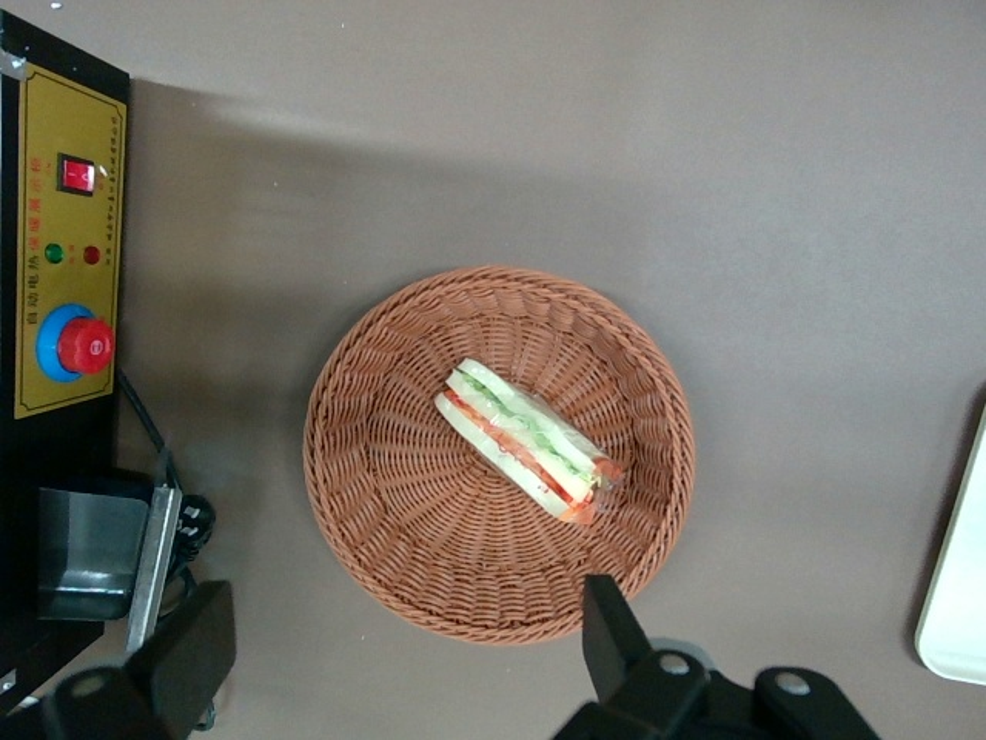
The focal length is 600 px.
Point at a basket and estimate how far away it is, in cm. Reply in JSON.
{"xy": [387, 464], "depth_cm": 49.2}
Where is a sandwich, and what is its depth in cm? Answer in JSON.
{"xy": [527, 440], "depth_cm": 39.3}
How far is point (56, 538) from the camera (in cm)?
45.0
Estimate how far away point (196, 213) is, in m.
0.485
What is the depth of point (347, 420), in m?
0.470
